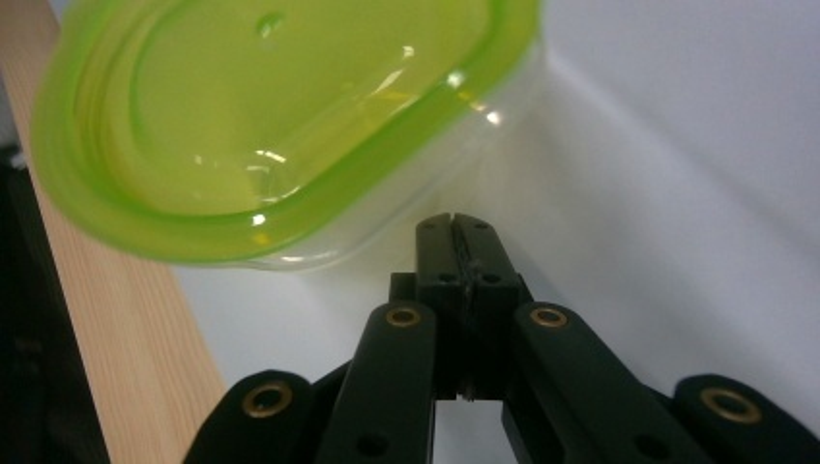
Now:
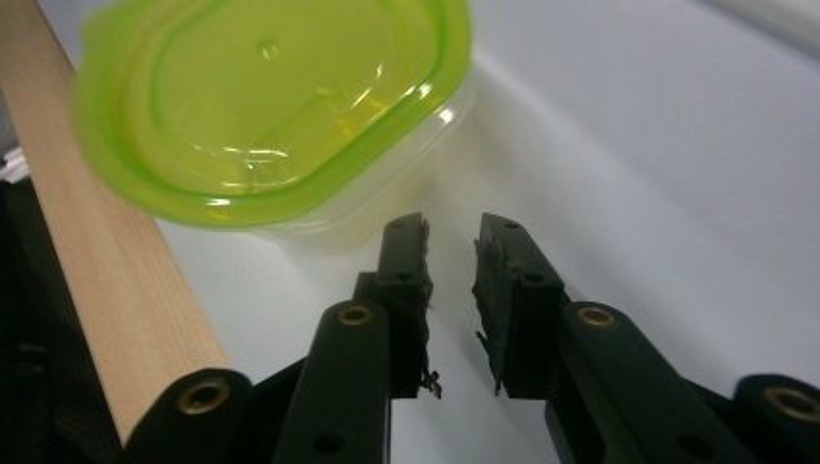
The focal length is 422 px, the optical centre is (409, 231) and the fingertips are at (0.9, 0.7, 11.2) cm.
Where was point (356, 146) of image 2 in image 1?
[380, 140]
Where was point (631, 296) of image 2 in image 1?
[692, 320]
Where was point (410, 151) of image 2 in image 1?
[453, 155]
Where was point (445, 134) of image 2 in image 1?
[496, 137]
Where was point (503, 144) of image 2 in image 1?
[563, 150]
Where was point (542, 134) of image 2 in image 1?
[607, 138]
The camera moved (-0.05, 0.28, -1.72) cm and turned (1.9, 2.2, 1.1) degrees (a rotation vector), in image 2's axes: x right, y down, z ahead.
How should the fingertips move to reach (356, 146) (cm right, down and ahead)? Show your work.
Same point in image 1: (380, 140)
Lens distortion: small
Corrected for the turn = (380, 140) rotated by (-1.9, -2.2, -1.1) degrees = (362, 155)
Disparity in y = 155 - 146 = 9 px, too small to triangulate
Depth by eye ≈ 9.2 cm
Right of the camera = (x - centre x) · depth / focal length = (356 - 409) · 9.2 / 422 = -1.2 cm
Down from the camera = (y - centre y) · depth / focal length = (146 - 231) · 9.2 / 422 = -1.9 cm
From the fingertips = (right, down, depth) - fingertips = (-1.2, -1.9, 9.2) - (0.9, 0.7, 11.2) = (-2.1, -2.6, -2.0) cm
Would the fingertips close on that exact spot? no
